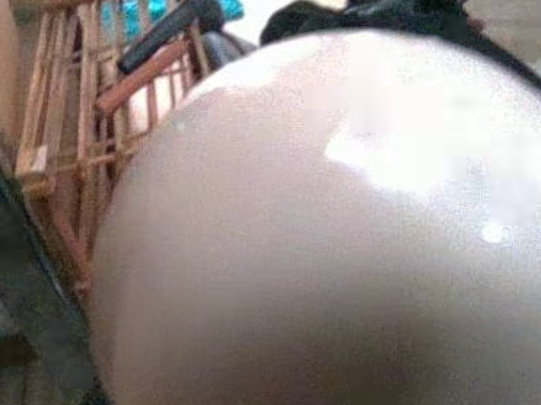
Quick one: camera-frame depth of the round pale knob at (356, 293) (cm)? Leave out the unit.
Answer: 6.9
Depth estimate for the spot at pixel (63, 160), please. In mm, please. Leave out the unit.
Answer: 683
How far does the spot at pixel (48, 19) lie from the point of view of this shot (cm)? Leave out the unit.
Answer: 97.9
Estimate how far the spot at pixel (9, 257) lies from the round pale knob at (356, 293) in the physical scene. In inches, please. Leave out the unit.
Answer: 26.9
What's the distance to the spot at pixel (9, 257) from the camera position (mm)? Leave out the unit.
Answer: 673
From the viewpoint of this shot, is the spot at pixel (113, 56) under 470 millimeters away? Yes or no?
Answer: No.
